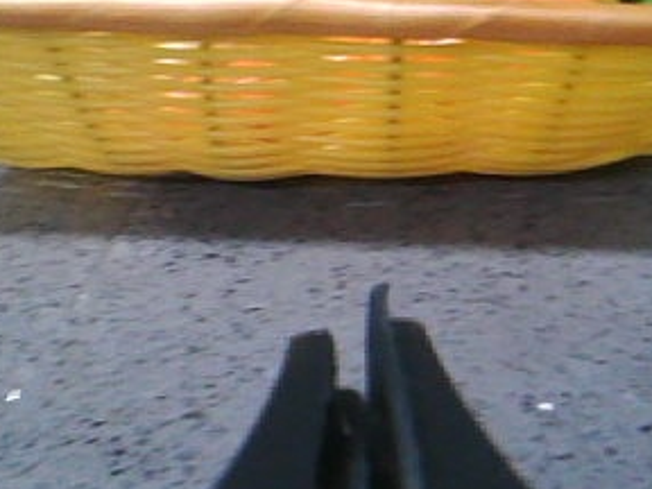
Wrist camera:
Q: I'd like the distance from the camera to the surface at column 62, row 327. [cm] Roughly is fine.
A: 27 cm
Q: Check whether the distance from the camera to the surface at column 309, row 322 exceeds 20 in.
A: nope
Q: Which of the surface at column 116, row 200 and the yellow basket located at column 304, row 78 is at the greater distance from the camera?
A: the surface at column 116, row 200
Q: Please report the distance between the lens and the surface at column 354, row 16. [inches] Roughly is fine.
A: 9 in
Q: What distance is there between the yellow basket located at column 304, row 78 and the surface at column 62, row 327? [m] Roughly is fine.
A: 0.08 m
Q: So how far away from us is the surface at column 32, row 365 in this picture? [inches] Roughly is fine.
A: 10 in
